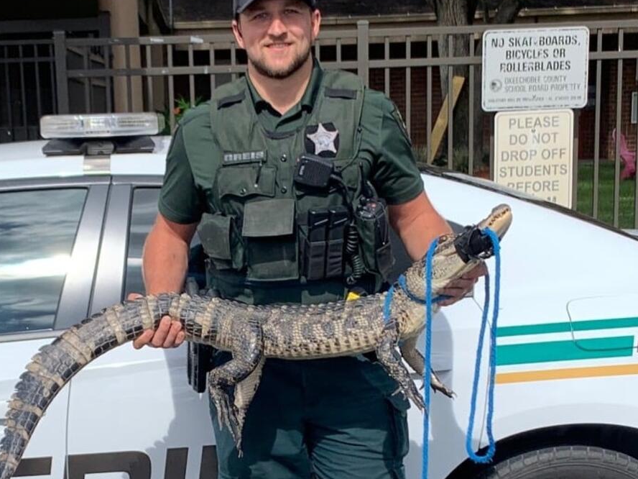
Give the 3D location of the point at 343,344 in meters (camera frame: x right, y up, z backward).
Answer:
(0.06, -0.25, -2.03)

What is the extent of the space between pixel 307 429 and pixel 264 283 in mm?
396

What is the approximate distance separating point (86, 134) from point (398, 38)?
12.3 ft

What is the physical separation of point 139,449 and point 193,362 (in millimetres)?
341

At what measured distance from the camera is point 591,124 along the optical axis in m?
19.5

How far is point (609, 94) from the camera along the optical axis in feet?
64.7

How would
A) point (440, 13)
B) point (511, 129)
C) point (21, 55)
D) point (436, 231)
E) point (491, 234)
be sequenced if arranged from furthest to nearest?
point (440, 13) → point (21, 55) → point (511, 129) → point (436, 231) → point (491, 234)

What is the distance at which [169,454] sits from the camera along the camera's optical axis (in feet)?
7.89

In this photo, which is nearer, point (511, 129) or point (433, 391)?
point (433, 391)

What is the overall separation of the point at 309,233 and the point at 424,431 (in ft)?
1.89

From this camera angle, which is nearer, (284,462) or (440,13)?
(284,462)

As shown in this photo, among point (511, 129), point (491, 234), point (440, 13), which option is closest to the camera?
point (491, 234)

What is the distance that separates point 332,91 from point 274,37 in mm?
195

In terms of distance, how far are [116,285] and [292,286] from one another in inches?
23.5

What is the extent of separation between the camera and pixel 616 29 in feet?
19.2

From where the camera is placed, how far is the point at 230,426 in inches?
82.9

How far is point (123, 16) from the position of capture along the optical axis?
8.49m

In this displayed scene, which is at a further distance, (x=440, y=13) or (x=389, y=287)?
(x=440, y=13)

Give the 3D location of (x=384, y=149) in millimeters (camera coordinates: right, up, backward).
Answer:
(162, 221, -2150)

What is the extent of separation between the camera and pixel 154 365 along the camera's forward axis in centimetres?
240

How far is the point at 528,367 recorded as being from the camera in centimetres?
248

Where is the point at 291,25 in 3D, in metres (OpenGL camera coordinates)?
(-0.07, 0.52, -2.10)

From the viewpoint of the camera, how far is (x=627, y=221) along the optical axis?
9.31 meters
